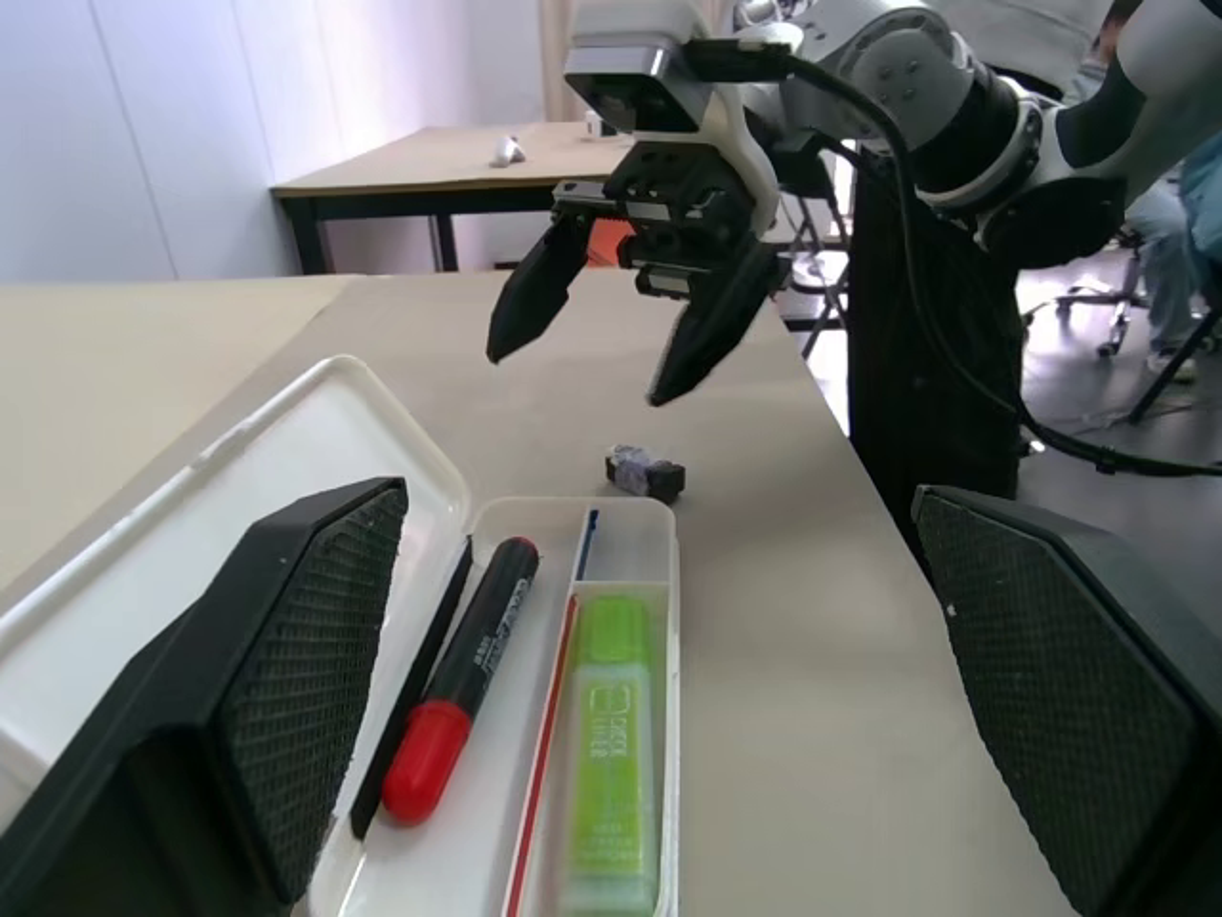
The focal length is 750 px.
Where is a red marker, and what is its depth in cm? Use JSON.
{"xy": [440, 725], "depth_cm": 21.1}
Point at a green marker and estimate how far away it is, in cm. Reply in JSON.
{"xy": [613, 830], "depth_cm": 19.0}
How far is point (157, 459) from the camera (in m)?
0.42
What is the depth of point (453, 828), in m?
0.21
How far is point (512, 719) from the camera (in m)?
0.24
